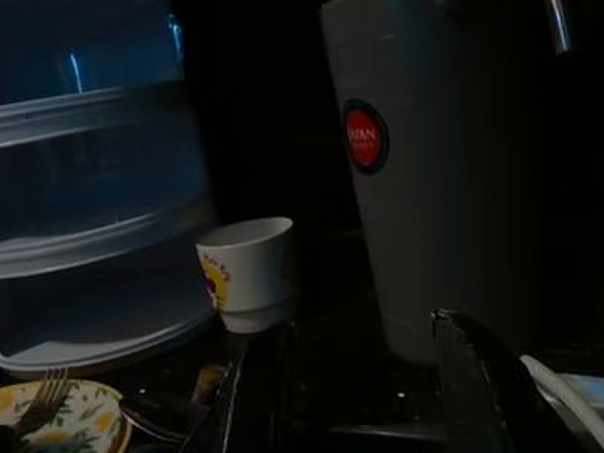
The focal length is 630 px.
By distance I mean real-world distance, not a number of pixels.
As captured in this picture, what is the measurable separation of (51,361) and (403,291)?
11.22 inches

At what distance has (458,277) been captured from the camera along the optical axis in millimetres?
373

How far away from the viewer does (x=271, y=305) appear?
487 millimetres

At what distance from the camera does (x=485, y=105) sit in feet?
1.123

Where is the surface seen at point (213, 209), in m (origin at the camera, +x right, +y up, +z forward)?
(-0.076, 0.015, 0.539)

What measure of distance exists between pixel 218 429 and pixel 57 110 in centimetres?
45.5

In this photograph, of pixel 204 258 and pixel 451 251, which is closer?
pixel 451 251

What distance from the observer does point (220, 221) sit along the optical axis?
1.813 feet

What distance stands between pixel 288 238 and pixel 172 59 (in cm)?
19.7

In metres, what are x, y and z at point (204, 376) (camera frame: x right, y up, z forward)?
(-0.067, -0.103, 0.429)

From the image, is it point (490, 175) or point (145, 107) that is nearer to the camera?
point (490, 175)

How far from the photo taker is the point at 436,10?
0.327 metres

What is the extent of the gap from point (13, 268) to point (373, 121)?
307 mm

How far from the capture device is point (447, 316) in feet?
0.341

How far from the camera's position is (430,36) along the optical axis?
33.2 cm

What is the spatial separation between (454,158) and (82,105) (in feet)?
0.959

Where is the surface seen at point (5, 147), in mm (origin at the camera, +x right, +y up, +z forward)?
(-226, 60, 479)

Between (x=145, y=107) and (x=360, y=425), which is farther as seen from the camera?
(x=145, y=107)

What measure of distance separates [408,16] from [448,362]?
0.268 metres

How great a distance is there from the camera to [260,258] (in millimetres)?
476

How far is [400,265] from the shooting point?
0.387 m
